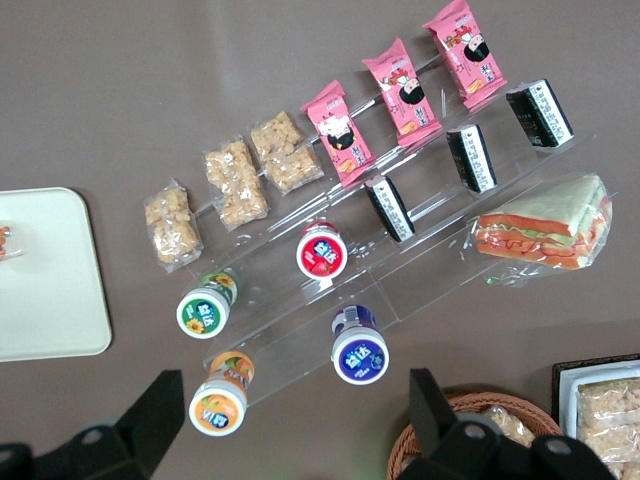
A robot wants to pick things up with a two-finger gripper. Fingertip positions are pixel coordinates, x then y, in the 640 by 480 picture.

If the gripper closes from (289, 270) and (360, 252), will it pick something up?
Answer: Yes

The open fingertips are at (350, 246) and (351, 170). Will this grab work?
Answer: No

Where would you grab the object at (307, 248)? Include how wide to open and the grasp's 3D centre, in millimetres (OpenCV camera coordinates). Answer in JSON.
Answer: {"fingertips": [[290, 250], [354, 248]], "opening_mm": 74, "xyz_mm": [-2, 10, 445]}

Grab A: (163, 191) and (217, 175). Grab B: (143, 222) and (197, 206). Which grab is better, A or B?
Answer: B

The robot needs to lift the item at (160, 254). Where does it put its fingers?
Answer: [[146, 238], [201, 216]]

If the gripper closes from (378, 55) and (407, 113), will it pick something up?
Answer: No

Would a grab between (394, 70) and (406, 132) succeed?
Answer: No

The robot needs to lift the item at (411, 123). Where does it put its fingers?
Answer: [[377, 120], [423, 83]]

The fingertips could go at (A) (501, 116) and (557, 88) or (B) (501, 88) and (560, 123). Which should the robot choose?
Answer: A

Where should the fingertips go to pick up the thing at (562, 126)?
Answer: [[512, 134], [566, 110]]

